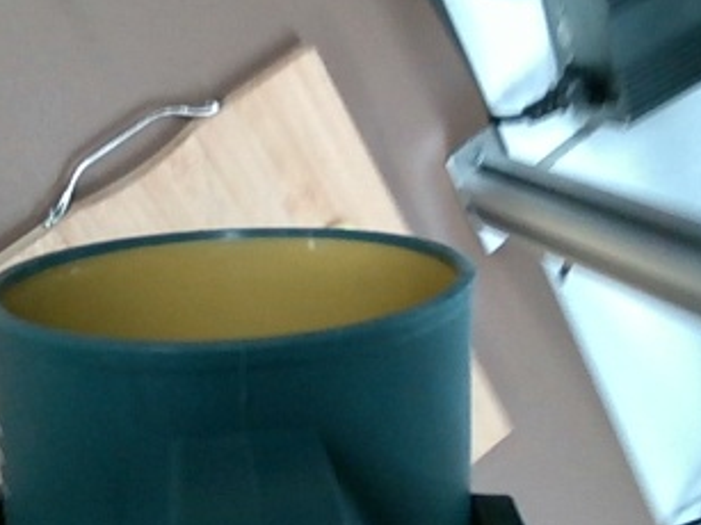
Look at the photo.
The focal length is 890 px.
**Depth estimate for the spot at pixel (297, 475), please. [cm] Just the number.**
10.1

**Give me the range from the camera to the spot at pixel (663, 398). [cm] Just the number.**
78.0

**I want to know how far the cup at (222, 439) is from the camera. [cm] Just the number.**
10.4

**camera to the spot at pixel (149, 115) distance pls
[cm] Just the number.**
47.4

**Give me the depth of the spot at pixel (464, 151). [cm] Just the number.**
57.5

